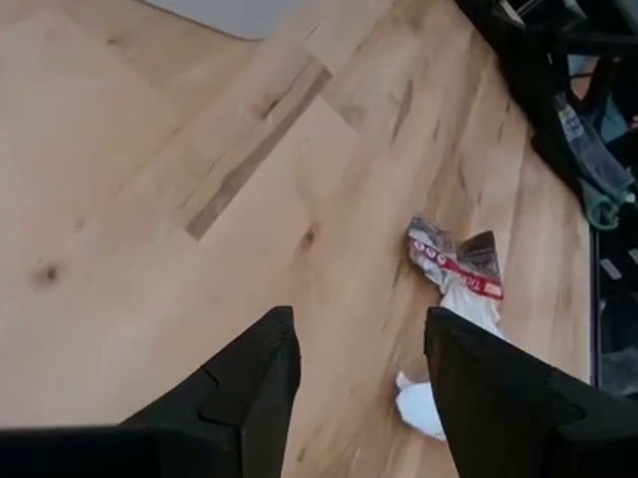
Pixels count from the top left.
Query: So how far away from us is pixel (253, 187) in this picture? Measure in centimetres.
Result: 27.9 centimetres
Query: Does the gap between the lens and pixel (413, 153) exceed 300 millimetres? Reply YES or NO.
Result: YES
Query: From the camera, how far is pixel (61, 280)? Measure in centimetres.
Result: 19.6 centimetres
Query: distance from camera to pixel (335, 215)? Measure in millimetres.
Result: 313 millimetres
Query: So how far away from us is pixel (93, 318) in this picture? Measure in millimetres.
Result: 198 millimetres
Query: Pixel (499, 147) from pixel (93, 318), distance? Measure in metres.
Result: 0.448 metres
